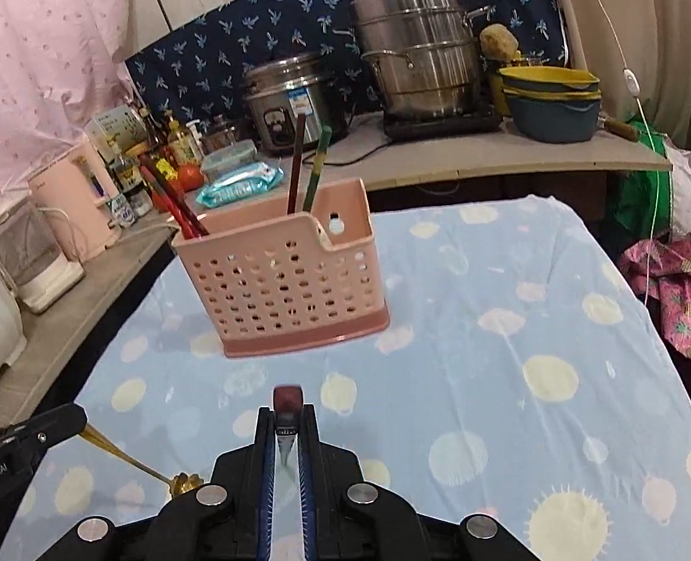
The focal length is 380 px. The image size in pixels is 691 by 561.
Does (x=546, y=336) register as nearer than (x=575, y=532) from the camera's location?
No

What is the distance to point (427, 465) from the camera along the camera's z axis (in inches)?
10.31

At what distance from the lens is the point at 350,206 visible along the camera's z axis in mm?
387

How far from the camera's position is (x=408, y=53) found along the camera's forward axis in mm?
722

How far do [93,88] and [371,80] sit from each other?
0.91 meters

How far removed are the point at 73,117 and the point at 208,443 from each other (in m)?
1.16

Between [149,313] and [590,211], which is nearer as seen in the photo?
[149,313]

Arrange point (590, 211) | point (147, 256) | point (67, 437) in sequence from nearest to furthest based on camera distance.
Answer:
point (67, 437)
point (147, 256)
point (590, 211)

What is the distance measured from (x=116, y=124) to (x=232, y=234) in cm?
112.1

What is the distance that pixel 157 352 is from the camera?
17.20 inches

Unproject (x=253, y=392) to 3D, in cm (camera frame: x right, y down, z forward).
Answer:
(-8.9, 11.0, 35.8)

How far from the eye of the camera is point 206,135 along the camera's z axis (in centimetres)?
112.4

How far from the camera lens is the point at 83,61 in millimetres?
870

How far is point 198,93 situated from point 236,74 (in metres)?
0.17

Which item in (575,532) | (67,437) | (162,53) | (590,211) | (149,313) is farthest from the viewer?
(162,53)

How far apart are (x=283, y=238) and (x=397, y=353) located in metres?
0.15

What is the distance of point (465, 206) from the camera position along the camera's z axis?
584mm

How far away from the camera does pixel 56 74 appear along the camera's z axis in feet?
2.63

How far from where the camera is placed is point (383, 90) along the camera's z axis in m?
0.85

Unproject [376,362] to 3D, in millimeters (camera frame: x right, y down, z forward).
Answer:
(30, 76, 355)

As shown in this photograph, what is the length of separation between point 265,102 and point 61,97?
65.6 centimetres

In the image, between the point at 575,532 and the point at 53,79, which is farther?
the point at 53,79

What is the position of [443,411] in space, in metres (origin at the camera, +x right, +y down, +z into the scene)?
(0.084, 0.105, 0.298)
